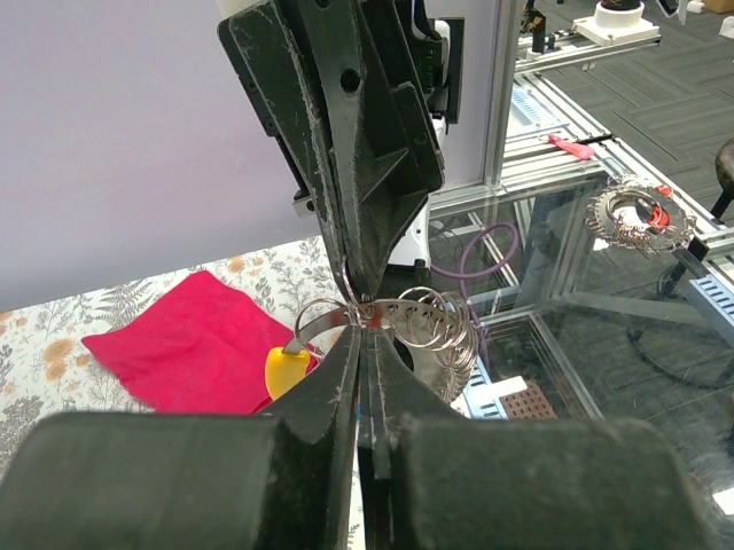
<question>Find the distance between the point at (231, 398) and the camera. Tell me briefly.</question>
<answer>The depth of the point at (231, 398) is 0.569 meters.</answer>
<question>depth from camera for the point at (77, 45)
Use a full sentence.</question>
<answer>Seen from the camera, the point at (77, 45) lies at a depth of 0.563 meters.</answer>
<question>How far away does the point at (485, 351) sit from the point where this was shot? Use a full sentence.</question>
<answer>The distance from the camera to the point at (485, 351) is 0.609 meters.</answer>
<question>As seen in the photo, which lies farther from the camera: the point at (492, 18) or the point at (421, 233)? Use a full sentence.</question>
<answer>Of the two, the point at (492, 18) and the point at (421, 233), the farther is the point at (492, 18).</answer>
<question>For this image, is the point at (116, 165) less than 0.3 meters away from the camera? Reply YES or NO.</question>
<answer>NO</answer>
